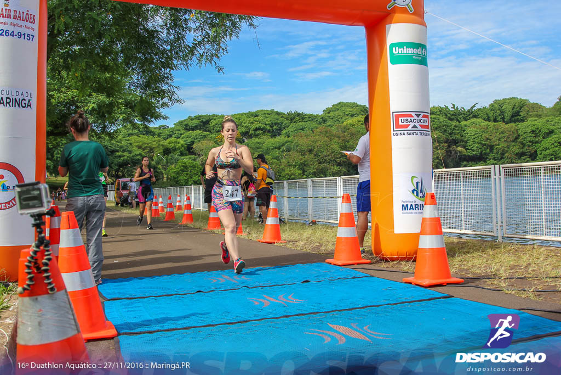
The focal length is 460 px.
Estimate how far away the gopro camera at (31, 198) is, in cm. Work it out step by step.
Edge pixels: (15, 198), (50, 198)
True size ≈ 16.3 cm
Size in pixels = 50 − 15 = 35 px
Distance from the camera = focal length × true size ÷ size in pixels = 460 × 16.3 ÷ 35 = 214.2 cm
